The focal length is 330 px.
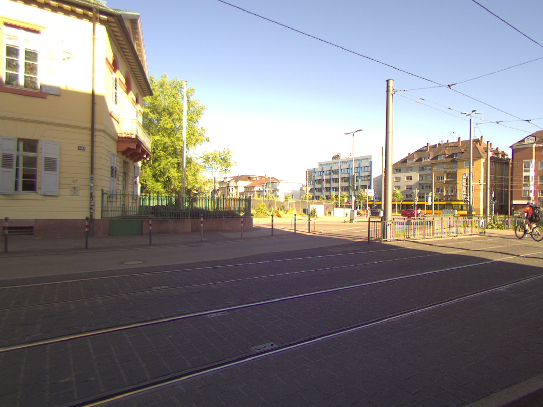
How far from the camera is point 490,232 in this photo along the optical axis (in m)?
16.9

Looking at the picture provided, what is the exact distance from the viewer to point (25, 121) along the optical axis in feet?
43.3

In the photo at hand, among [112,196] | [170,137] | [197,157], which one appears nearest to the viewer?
[112,196]

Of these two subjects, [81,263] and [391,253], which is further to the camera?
[391,253]

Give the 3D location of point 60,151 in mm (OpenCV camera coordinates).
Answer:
(-8324, -1986, 13732)

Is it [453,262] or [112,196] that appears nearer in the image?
[453,262]

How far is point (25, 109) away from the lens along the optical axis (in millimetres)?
13177

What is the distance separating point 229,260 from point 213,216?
31.1 ft

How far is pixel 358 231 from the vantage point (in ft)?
57.9

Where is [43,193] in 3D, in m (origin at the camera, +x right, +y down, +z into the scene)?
(-8.81, -0.36, 13.49)

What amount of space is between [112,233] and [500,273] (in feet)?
45.3

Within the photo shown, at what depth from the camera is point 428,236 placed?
46.6 ft

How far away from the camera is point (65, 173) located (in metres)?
13.8

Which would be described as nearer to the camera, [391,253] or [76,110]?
[391,253]

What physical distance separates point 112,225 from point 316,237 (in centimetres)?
880

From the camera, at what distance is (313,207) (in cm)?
4940

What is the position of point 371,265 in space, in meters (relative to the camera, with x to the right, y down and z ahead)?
(2.32, 1.38, 7.62)

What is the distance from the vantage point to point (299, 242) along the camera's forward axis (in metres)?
12.5

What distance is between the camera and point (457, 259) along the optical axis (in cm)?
850

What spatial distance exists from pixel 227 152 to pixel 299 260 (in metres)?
54.5

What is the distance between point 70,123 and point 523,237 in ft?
66.7

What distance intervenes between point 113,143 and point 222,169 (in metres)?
45.7

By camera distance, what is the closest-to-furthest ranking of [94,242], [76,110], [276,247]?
[276,247]
[94,242]
[76,110]
